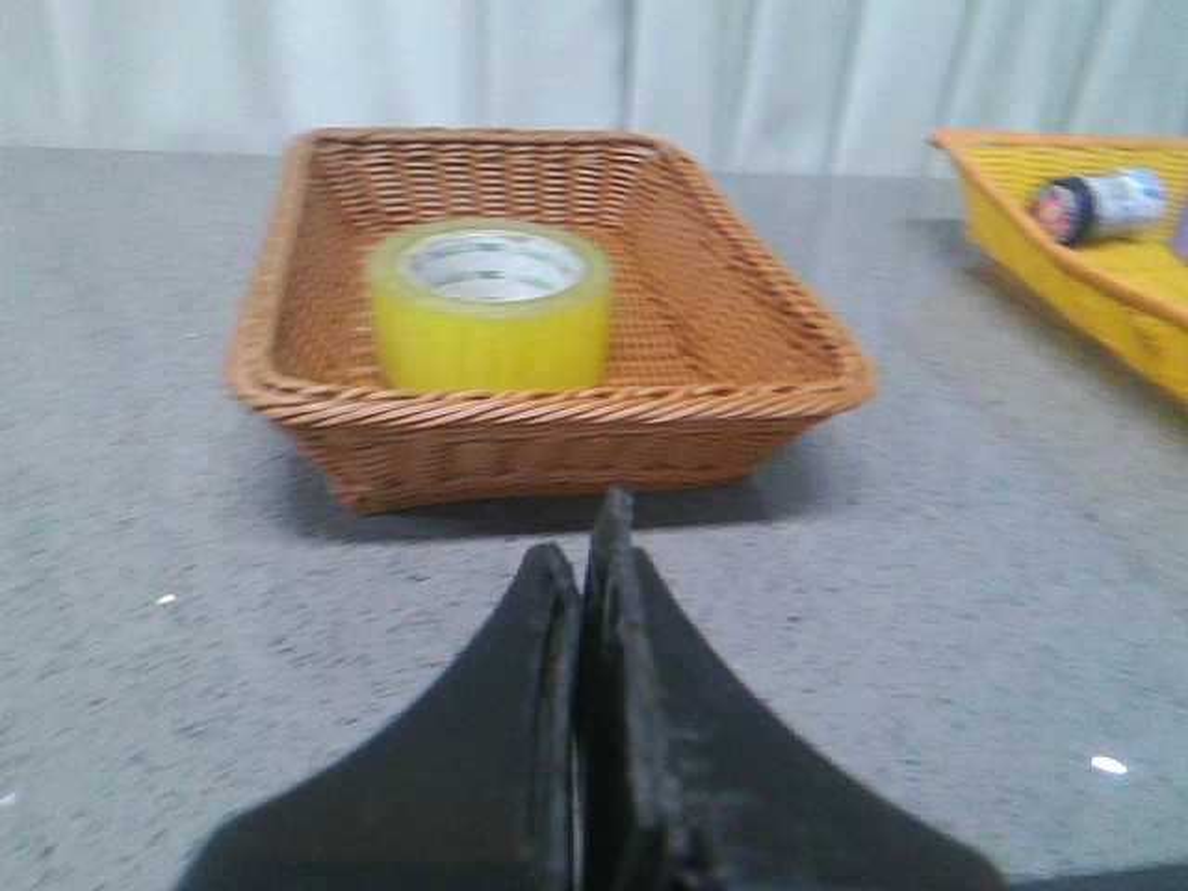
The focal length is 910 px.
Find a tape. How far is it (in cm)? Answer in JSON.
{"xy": [496, 277], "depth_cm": 43.7}
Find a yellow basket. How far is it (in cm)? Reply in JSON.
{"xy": [1120, 288], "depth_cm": 46.1}
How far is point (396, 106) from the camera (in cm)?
72.7
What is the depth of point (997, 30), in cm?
77.6
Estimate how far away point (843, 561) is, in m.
0.356
